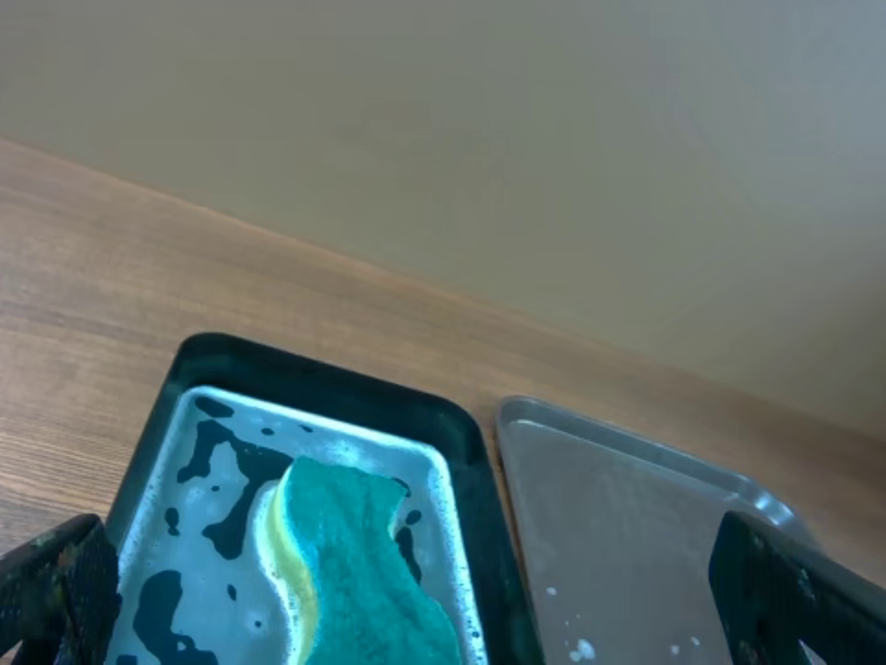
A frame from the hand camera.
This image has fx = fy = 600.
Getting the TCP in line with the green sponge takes two centimetres to the left and fourteen centimetres down.
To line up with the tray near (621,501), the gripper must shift right.
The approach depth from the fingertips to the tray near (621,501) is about twenty-eight centimetres.
